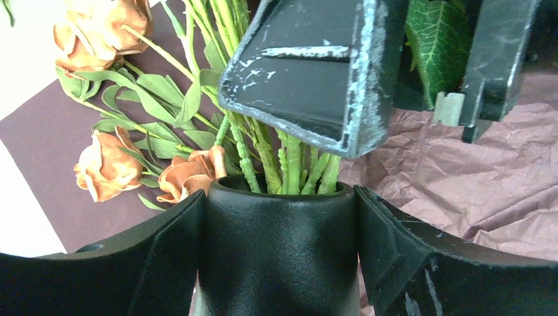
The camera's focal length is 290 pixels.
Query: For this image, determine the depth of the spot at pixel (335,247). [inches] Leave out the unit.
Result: 4.3
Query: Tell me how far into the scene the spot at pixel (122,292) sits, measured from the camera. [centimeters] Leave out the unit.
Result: 6.5
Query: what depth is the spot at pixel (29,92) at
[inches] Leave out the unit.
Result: 9.0
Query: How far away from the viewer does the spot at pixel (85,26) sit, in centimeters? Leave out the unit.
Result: 17.6
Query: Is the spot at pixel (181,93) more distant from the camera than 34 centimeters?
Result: no
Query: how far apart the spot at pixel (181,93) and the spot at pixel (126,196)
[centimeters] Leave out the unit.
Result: 9.2
